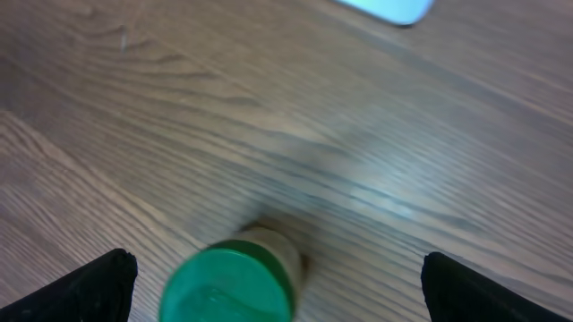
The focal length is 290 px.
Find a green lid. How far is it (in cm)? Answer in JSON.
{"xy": [229, 286], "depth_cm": 13.8}
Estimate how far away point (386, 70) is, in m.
0.23
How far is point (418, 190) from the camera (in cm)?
21.1
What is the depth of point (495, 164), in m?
0.21
